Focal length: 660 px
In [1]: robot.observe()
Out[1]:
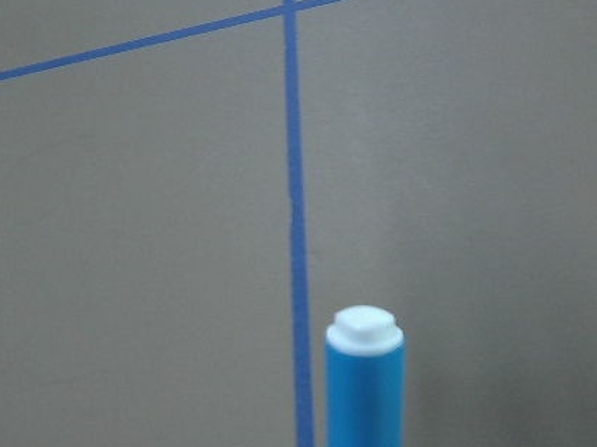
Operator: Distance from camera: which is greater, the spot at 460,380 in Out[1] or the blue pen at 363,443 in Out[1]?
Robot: the spot at 460,380 in Out[1]
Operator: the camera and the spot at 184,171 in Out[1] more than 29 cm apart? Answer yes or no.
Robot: yes
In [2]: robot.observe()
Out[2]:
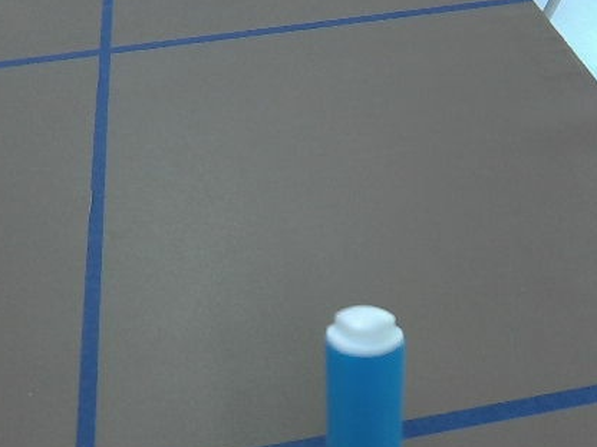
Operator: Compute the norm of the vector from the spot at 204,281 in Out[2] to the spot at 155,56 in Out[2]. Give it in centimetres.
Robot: 26.0 cm
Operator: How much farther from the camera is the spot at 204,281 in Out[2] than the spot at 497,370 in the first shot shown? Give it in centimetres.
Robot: 7.2 cm
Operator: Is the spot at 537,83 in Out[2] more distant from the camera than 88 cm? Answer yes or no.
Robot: no
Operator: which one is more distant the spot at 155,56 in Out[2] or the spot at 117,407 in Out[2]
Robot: the spot at 155,56 in Out[2]
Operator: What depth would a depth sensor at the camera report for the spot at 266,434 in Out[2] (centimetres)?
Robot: 35.0 cm
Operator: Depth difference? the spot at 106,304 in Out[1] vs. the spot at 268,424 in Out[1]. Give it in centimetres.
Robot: 6.5 cm
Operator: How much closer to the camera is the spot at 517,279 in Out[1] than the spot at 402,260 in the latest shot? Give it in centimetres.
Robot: 5.6 cm
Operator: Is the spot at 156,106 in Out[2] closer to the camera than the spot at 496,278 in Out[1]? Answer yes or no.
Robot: no
